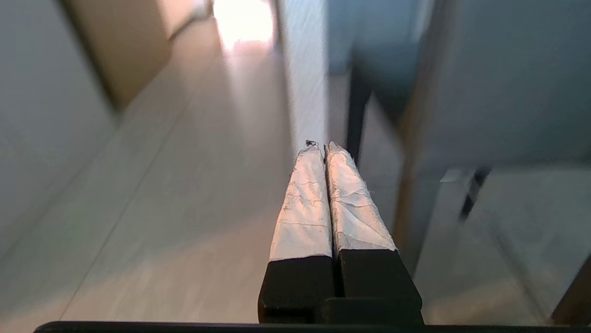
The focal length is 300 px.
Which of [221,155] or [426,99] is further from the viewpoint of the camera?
[221,155]

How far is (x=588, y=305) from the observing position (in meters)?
0.517

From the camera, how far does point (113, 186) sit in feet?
4.004

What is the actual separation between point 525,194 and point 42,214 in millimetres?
1779

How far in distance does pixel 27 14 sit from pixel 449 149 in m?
1.544

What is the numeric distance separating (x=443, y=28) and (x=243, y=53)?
2627 millimetres

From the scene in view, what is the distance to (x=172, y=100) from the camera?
1.891 m

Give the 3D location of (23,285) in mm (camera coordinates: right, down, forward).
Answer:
(-818, 345, 873)

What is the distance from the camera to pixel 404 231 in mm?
402

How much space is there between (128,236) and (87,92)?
2.716 ft

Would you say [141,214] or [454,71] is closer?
[454,71]

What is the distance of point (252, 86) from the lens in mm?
1984

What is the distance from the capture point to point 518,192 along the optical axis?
1053 millimetres

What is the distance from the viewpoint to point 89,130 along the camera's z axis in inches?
54.64

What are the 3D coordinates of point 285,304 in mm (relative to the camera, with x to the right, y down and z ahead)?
(-3, 32, 71)

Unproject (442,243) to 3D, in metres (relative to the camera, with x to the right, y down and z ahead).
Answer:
(0.445, 0.228, 0.905)

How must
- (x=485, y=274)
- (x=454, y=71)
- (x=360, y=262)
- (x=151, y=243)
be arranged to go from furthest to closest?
(x=151, y=243) > (x=485, y=274) > (x=454, y=71) > (x=360, y=262)

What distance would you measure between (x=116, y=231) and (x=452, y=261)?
109.5cm

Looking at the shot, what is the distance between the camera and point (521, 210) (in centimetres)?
99.1

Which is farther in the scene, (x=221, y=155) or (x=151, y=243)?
(x=221, y=155)

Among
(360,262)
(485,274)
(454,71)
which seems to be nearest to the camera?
(360,262)

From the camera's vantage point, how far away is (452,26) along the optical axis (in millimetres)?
243

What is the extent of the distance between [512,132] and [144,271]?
960 millimetres
